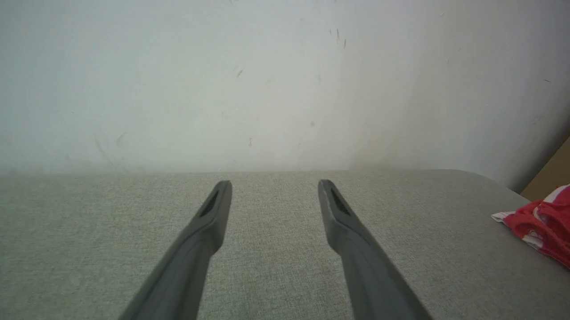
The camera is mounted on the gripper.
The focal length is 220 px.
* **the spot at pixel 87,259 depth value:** 17cm
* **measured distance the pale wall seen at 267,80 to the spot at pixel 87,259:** 33cm
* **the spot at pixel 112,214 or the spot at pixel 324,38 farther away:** The spot at pixel 324,38
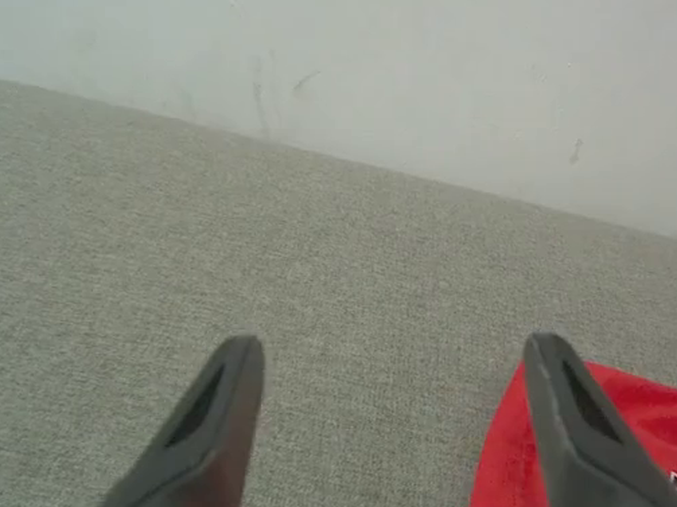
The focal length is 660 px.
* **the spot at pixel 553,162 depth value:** 54cm
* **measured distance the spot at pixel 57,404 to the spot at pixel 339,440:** 9cm
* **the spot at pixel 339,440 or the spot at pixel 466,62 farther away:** The spot at pixel 466,62
